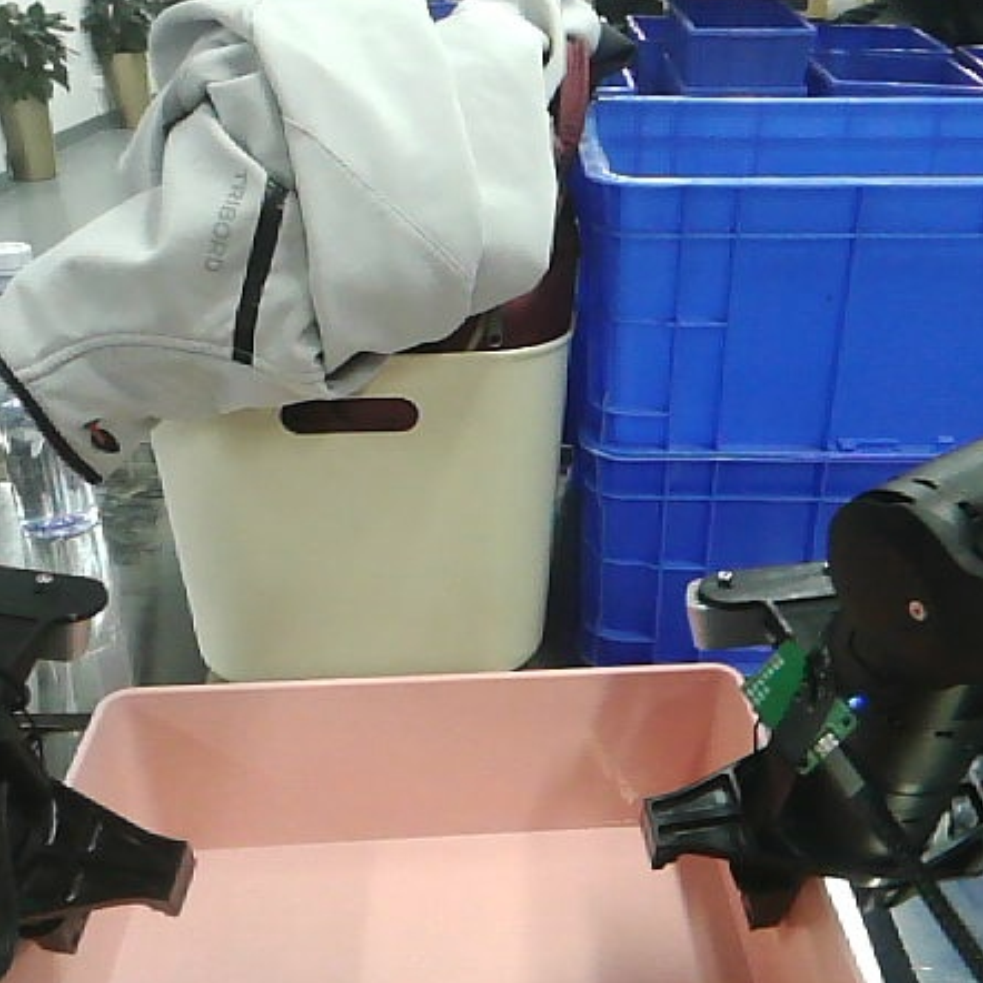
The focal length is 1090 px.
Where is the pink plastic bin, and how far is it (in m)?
(374, 855), 0.584 m
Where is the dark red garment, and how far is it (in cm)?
(543, 319), 63.8 cm
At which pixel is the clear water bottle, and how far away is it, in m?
(56, 510), 0.894 m
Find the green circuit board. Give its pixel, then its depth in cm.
(781, 677), 37.8 cm
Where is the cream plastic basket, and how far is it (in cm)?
(396, 521), 65.0 cm
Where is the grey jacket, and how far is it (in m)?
(321, 176), 0.481 m
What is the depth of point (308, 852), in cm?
58.4
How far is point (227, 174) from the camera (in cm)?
48.9
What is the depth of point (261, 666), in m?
0.69
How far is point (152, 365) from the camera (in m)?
0.52
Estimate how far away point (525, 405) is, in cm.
62.6
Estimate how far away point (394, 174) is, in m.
0.50
